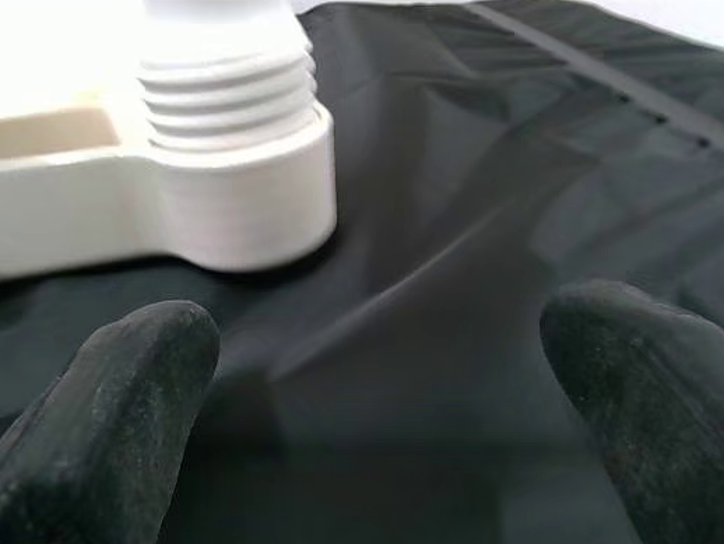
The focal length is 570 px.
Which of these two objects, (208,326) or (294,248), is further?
(294,248)

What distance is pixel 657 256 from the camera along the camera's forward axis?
7.49 inches

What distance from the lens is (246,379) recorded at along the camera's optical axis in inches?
5.45

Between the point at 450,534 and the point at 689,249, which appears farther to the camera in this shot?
the point at 689,249

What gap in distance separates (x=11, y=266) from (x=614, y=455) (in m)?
0.167

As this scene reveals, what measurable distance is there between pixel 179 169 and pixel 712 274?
0.163 meters

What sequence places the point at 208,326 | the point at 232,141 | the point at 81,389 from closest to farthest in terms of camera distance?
the point at 81,389 → the point at 208,326 → the point at 232,141

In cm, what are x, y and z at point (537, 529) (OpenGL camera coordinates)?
(3.2, -4.7, -10.6)

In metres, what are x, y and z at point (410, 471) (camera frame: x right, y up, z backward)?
(0.010, -0.041, -0.118)

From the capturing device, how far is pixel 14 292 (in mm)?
168

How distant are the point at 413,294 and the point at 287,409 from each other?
0.058 metres

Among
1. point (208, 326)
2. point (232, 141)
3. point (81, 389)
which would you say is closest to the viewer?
point (81, 389)

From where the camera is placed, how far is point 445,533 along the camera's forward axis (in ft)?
0.351

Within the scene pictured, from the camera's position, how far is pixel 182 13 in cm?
13.4

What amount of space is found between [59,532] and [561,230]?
0.184 m

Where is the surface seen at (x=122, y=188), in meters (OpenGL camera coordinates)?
(-0.068, 0.024, -0.156)

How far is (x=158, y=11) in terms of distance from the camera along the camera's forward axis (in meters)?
0.136

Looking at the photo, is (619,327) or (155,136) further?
(155,136)

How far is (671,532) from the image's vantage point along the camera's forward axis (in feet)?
0.233

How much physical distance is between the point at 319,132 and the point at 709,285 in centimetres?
12.6

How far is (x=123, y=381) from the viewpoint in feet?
0.220

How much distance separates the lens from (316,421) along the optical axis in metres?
0.127

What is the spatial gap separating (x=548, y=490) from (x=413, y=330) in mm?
55
